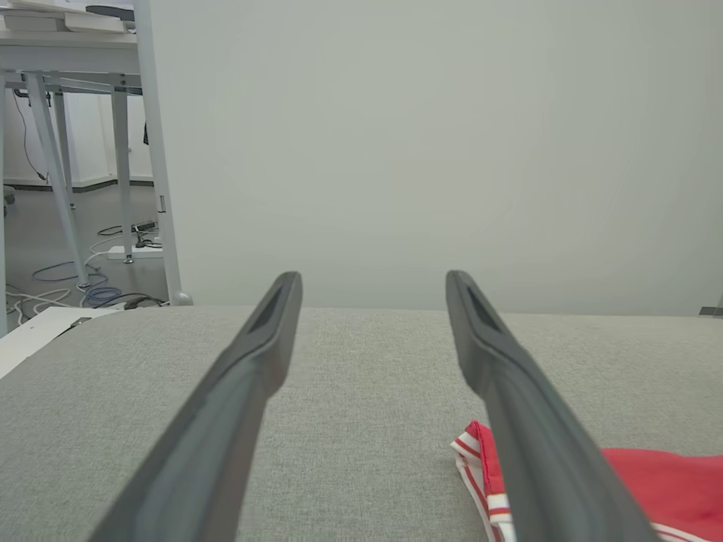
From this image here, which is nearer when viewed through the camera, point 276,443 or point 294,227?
point 276,443

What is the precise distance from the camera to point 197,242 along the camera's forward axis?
0.76m

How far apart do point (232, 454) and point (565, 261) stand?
0.81m

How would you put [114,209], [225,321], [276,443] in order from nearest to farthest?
1. [276,443]
2. [225,321]
3. [114,209]

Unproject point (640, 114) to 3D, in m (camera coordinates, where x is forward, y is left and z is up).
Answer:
(0.631, -0.494, 0.277)

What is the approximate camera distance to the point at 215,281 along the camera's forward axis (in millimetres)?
798

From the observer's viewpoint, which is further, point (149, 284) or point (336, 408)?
point (149, 284)

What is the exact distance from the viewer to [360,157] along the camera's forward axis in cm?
67.8

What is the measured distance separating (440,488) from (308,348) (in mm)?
206

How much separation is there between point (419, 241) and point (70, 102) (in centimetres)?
295.0

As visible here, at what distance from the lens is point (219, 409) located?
0.218ft

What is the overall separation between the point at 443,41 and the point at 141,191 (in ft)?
9.18

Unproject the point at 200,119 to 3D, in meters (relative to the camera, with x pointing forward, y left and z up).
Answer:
(0.659, 0.294, 0.279)

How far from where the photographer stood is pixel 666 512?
0.25m

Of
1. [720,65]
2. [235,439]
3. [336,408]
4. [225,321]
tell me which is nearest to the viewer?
[235,439]

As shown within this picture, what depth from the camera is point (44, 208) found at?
2.31 meters

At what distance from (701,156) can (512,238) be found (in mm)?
369

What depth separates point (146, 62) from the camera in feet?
2.04

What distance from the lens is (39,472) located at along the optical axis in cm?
27.1

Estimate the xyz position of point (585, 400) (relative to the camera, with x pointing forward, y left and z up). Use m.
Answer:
(0.369, -0.224, -0.130)

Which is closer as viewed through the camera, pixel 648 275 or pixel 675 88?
pixel 675 88

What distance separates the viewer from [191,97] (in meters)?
0.64
